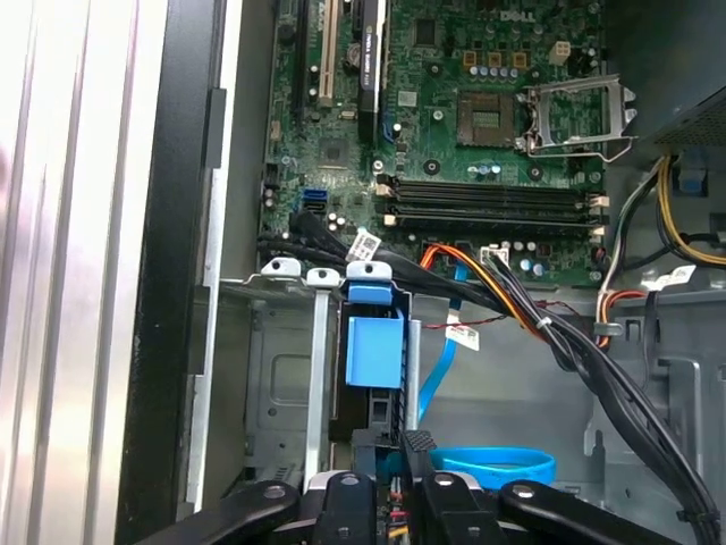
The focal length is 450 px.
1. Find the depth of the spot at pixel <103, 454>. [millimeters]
323
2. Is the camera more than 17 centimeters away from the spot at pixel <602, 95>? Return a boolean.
true
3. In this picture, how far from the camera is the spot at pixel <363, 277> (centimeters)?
17.3
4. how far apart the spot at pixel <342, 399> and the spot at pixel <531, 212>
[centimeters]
21.1
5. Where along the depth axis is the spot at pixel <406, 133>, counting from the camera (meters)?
0.327
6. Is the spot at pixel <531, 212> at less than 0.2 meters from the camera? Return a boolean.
false
